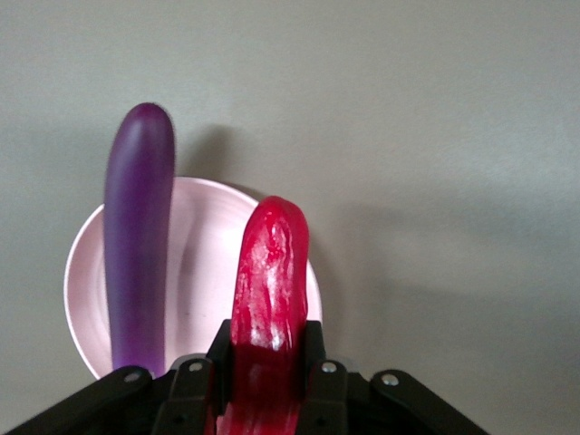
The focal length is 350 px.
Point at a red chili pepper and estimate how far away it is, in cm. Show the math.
Pixel: (269, 272)
Opposite edges: (232, 313), (305, 321)
Span in pixels = √((305 − 232)² + (321 − 313)²) = 73 px
Real span ≈ 3.0 cm
Distance from the camera = focal length × real span / span in pixels = 350 × 3.0 / 73 = 14.4 cm
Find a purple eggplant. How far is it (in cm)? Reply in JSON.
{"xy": [136, 236], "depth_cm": 21.4}
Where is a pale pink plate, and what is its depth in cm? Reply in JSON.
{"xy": [199, 262], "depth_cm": 27.3}
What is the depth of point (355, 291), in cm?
26.7
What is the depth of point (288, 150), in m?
0.255
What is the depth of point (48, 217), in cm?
29.0
